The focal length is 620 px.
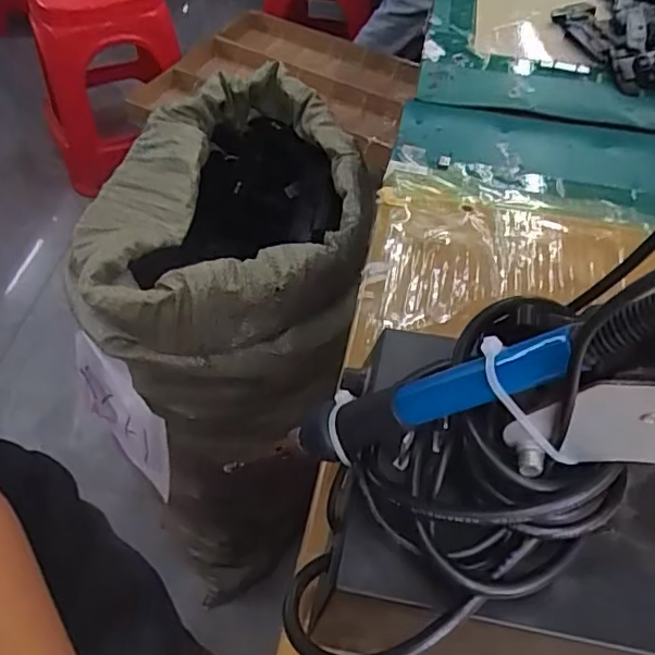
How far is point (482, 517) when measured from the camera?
7.84 inches

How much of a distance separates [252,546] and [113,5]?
3.768 ft

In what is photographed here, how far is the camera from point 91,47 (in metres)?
1.263

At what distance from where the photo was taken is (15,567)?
0.962 ft

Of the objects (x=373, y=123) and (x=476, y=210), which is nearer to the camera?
(x=476, y=210)

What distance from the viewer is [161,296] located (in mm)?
534

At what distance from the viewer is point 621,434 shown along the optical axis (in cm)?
18.6

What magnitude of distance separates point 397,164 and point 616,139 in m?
0.167

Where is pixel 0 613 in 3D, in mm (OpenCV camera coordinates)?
(-139, 121, 264)

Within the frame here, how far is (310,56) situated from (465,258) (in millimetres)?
1139

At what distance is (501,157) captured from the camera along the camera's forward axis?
1.488ft

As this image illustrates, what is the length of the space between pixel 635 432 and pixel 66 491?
1.424 feet

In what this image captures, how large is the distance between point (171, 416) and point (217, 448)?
0.207 feet

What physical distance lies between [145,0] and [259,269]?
1.029 m

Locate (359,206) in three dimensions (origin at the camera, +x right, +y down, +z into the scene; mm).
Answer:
(32, -121, 619)

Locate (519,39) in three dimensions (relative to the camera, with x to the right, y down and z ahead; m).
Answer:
(0.169, -0.253, 0.545)

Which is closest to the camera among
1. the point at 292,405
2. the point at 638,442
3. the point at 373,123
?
the point at 638,442

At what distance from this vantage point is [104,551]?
0.482 m

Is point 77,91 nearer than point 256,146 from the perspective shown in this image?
No

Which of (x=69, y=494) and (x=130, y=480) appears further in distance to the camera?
(x=130, y=480)

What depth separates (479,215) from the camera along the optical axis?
0.414 metres

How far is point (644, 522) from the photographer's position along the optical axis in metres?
0.231

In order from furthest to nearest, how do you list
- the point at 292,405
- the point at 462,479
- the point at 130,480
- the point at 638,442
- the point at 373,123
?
the point at 373,123
the point at 130,480
the point at 292,405
the point at 462,479
the point at 638,442
